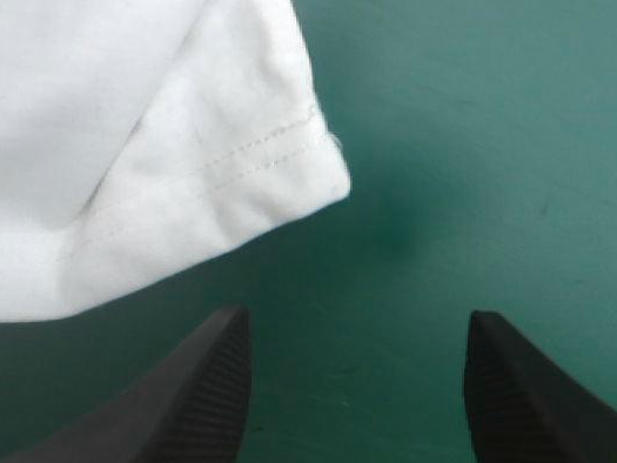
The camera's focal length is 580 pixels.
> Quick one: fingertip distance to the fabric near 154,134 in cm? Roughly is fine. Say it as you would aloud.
seven centimetres
